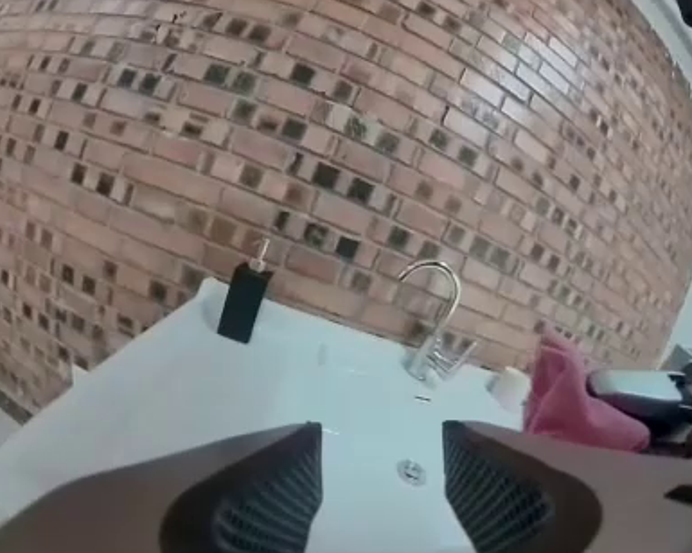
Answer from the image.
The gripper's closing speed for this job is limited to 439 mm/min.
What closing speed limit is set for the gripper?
439 mm/min
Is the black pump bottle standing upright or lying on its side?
It is standing upright.
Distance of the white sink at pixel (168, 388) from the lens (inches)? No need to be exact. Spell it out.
twelve inches
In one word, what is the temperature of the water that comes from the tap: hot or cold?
Can't tell.
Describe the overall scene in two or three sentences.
A white sink with a curved chrome faucet sits against a brick-patterned wall. A black pump bottle stands at the back left, and a pink cloth is on the right beside other items. Two dark, ridged gripper fingers reach in from the bottom of the view.
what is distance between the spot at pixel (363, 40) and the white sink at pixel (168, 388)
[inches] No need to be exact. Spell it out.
thirty inches
